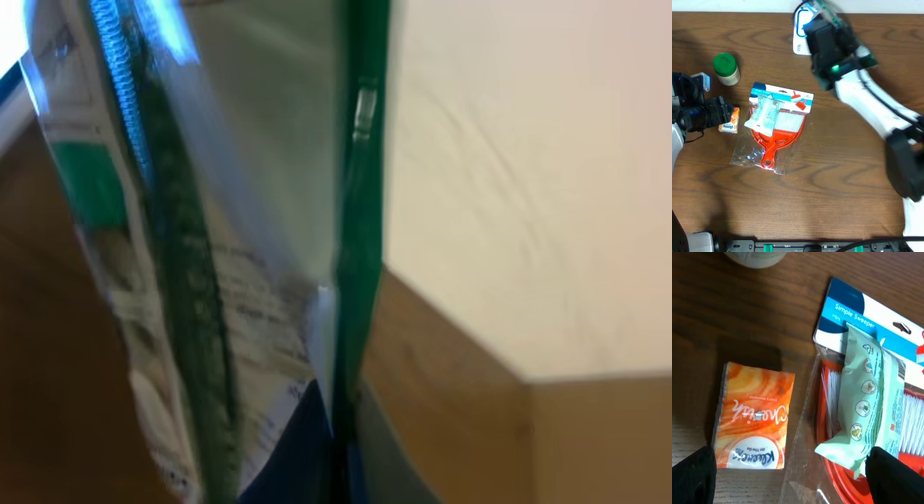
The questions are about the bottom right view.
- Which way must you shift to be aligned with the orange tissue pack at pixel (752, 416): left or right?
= left
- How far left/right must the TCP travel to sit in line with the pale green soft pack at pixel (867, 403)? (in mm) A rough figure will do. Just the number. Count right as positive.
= +60
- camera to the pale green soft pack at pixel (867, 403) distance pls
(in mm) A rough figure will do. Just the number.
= 180
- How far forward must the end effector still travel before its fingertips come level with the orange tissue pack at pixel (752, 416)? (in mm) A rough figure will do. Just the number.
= 61
